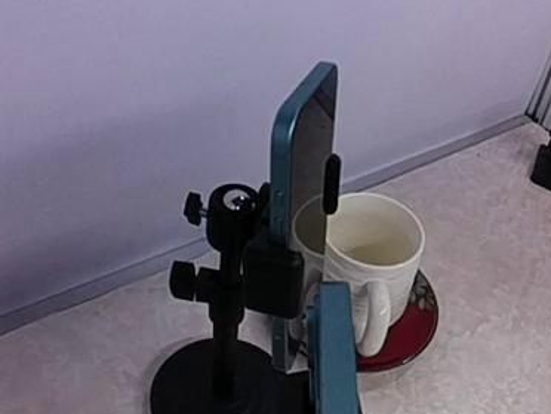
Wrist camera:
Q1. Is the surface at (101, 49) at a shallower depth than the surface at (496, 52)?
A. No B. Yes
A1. B

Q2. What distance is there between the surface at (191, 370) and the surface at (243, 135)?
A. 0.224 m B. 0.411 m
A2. A

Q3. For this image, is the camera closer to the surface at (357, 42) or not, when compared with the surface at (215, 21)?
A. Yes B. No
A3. B

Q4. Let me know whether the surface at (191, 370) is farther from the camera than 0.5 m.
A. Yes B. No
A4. B

